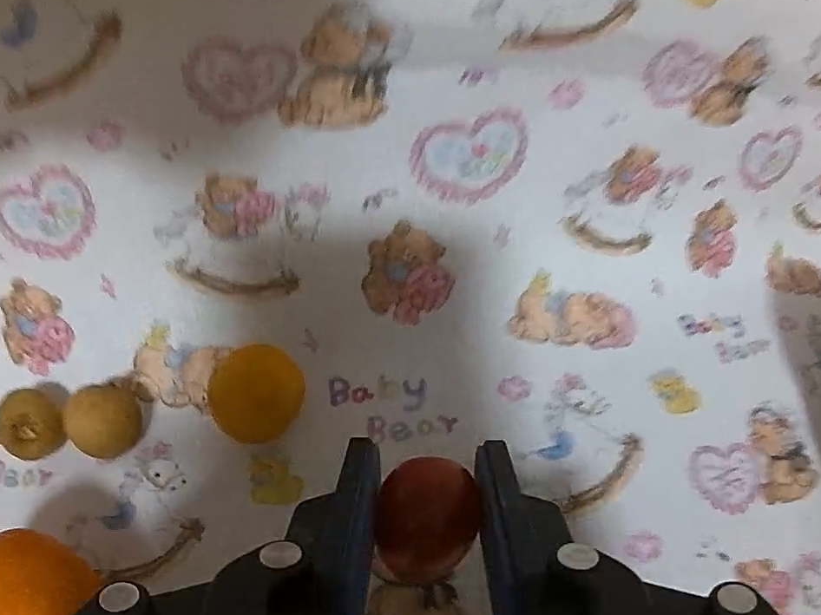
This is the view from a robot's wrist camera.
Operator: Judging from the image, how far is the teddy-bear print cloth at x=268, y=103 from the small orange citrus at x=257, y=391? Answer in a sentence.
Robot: A straight line from the teddy-bear print cloth at x=268, y=103 to the small orange citrus at x=257, y=391 would be 3.0 inches long.
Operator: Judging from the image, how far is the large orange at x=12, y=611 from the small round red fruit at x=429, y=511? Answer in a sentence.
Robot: A straight line from the large orange at x=12, y=611 to the small round red fruit at x=429, y=511 would be 3.7 inches long.
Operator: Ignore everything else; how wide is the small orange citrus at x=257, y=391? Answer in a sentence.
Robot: Measured across, the small orange citrus at x=257, y=391 comes to 1.0 inches.
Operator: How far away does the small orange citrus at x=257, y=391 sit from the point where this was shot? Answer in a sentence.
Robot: Judging by eye, the small orange citrus at x=257, y=391 is 5.4 inches from the camera.
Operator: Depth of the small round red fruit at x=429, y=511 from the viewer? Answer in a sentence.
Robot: Measured from the camera, the small round red fruit at x=429, y=511 is 4.0 inches away.
